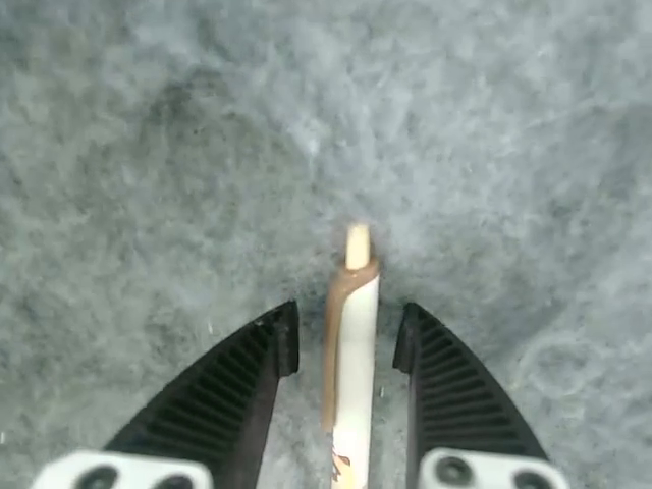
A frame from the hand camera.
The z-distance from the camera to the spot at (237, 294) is 121 millimeters.
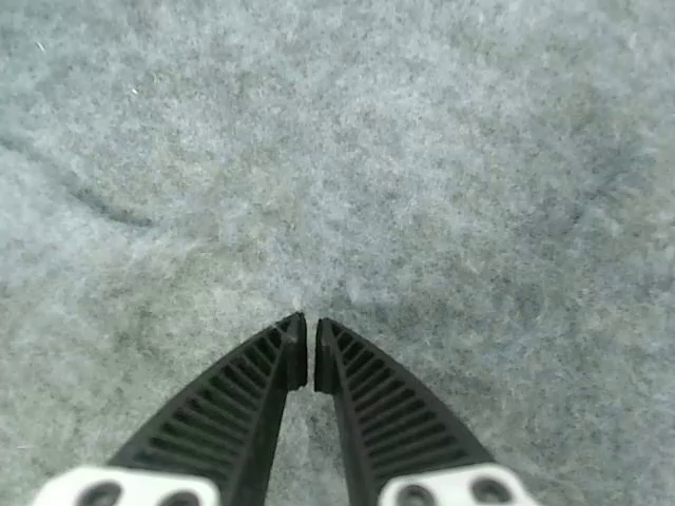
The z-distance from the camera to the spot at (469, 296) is 142 millimeters.
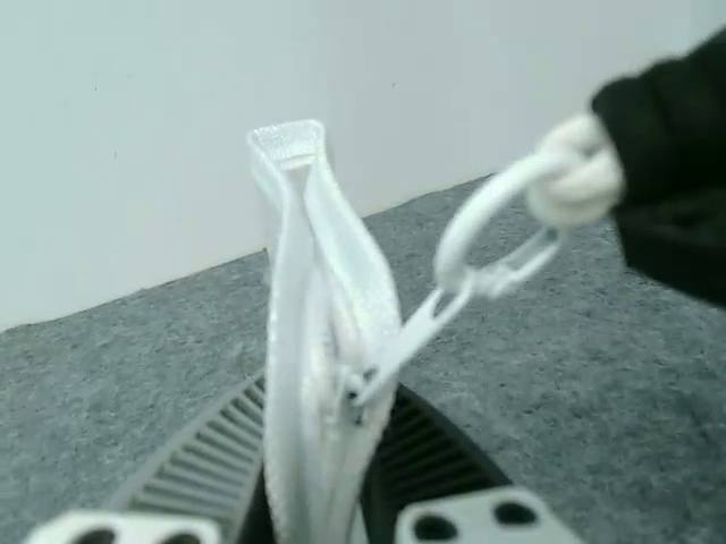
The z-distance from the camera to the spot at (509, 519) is 72 millimeters.
